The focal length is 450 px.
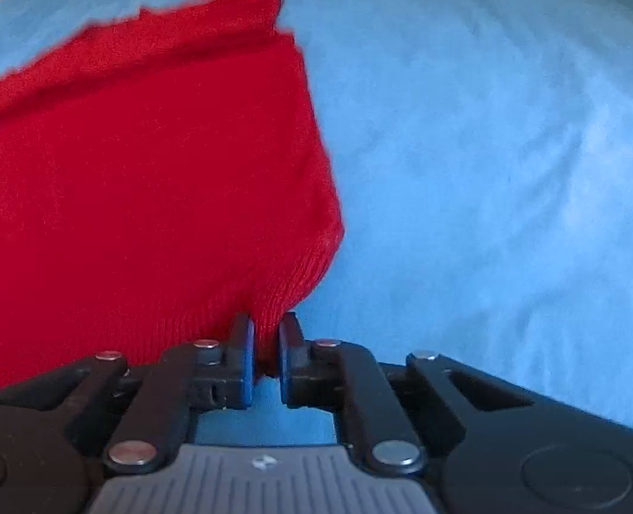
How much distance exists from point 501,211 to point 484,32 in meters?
0.254

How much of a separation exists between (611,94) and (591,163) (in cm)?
10.3

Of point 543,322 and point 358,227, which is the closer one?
point 543,322

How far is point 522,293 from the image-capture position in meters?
0.192

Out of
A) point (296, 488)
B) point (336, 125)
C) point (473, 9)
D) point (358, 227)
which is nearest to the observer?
point (296, 488)

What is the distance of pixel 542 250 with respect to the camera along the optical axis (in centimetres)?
20.6

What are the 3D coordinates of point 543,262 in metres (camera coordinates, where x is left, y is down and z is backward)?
(-0.113, 0.004, -0.201)

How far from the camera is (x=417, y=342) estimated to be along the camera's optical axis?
184mm

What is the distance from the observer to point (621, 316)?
175mm

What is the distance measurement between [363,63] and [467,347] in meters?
0.275

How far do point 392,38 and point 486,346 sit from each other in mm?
322

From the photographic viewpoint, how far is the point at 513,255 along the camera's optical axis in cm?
20.7

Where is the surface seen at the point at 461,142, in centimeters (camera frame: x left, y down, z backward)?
(-9.5, -7.2, -27.2)

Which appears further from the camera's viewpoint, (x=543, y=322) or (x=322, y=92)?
(x=322, y=92)

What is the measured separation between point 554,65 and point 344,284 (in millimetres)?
286

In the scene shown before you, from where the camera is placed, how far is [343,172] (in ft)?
0.874

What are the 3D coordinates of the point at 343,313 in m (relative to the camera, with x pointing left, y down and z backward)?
(-0.012, 0.025, -0.199)

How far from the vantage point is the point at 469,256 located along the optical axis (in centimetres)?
21.2

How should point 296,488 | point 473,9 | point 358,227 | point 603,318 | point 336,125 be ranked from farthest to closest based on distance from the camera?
point 473,9
point 336,125
point 358,227
point 603,318
point 296,488

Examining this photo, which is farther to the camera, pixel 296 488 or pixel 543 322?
pixel 543 322

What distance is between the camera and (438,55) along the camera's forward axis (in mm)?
356

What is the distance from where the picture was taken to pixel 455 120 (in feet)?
0.950

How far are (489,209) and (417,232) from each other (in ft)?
0.145
